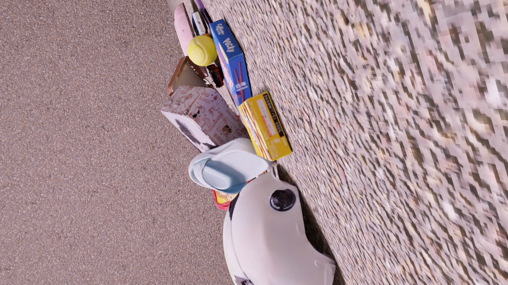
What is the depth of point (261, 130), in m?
0.512
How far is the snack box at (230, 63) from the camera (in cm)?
59.7
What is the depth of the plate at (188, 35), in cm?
93.3
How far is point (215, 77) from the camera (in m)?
0.897
